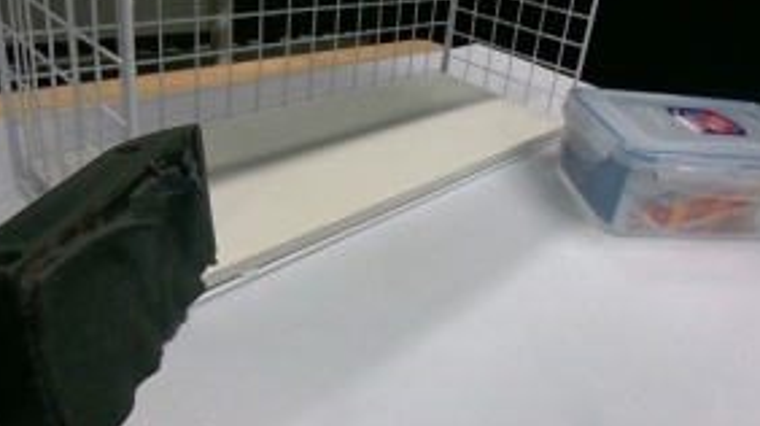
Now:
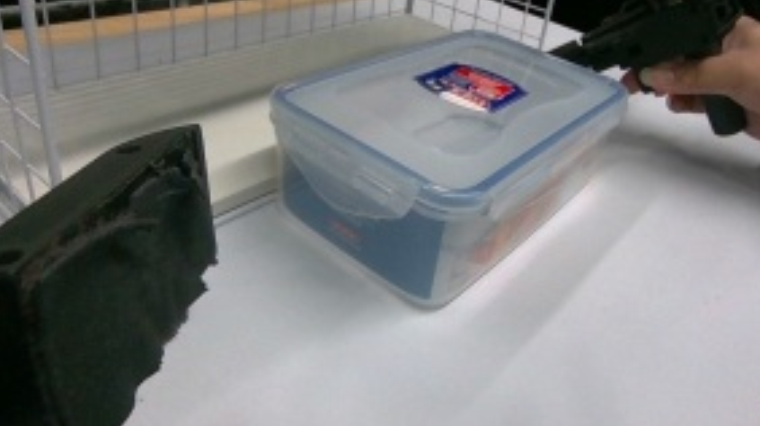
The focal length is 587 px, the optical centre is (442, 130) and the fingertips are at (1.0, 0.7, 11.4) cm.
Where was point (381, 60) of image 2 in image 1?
[414, 118]
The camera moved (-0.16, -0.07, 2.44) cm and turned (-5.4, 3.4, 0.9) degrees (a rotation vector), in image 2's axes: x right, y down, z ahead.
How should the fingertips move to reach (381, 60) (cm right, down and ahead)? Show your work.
In image 1: (414, 118)
Lens distortion: small
With the camera's turn undone = (414, 118) rotated by (5.4, -3.4, -0.9) degrees = (378, 63)
Shift in x = 378 − 381 = -3 px, too small to triangulate
Depth ≈ 32.8 cm
Right of the camera = (x − centre x) × depth ÷ focal length = (381 − 442) × 32.8 ÷ 587 = -3.4 cm
Down from the camera = (y − centre y) × depth ÷ focal length = (60 − 130) × 32.8 ÷ 587 = -3.9 cm
From the fingertips = (right, down, depth) − fingertips = (-3.4, -3.9, 32.8) − (1.0, 0.7, 11.4) = (-4.4, -4.6, 21.4) cm
If I closed now, would that point be between the fingertips? no
